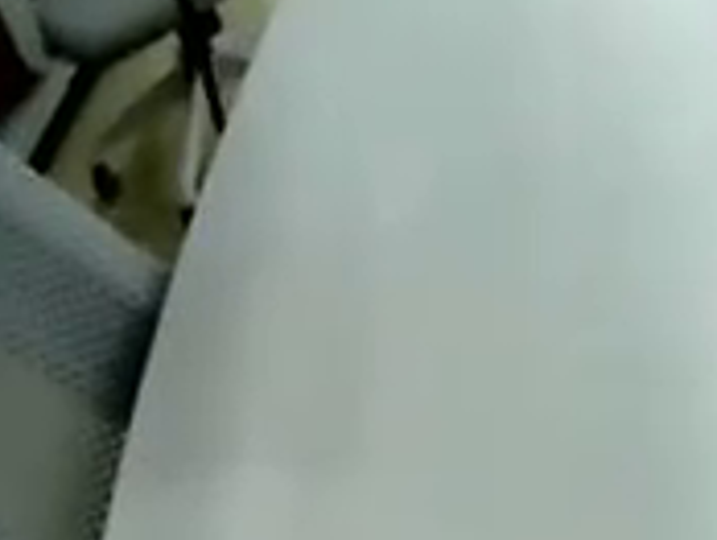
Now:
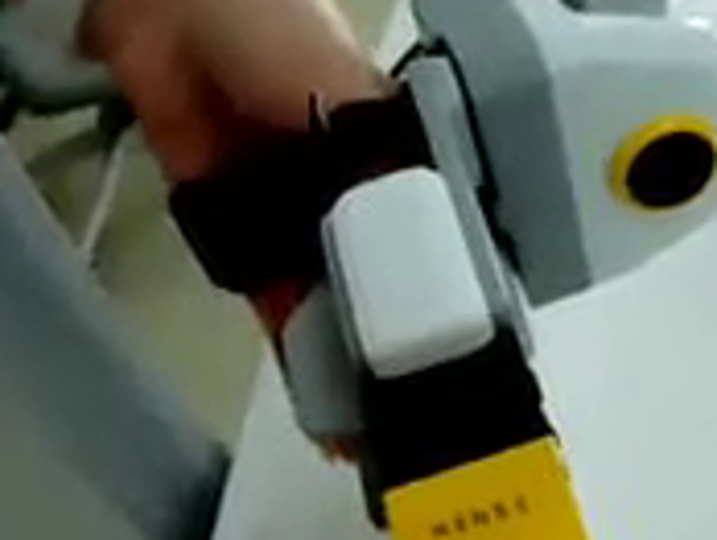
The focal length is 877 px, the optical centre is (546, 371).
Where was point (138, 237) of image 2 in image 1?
hidden
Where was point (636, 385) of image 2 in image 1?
[701, 70]
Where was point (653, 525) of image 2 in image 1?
out of view
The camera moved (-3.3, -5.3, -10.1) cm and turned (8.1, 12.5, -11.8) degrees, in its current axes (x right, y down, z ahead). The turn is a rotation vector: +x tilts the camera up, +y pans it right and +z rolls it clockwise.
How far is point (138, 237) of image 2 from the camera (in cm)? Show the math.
Same point in image 1: hidden, so can't triangulate
Depth by eye ≈ 145.2 cm
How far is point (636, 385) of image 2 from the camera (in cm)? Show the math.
Same point in image 1: (701, 70)
Lens distortion: too large to triangulate
Depth by eye ≈ 36.2 cm
